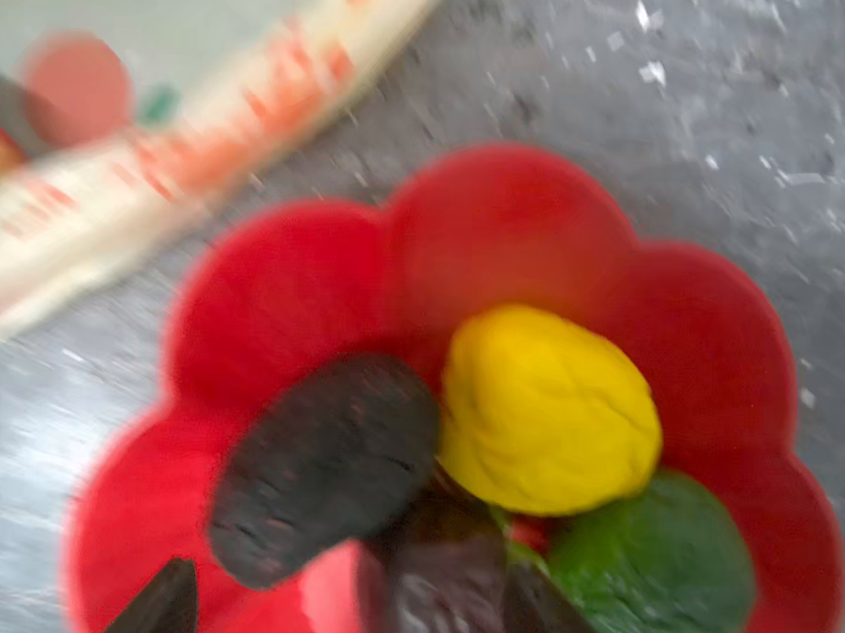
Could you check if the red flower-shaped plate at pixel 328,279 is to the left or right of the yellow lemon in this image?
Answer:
left
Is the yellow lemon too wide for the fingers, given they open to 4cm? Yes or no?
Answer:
yes
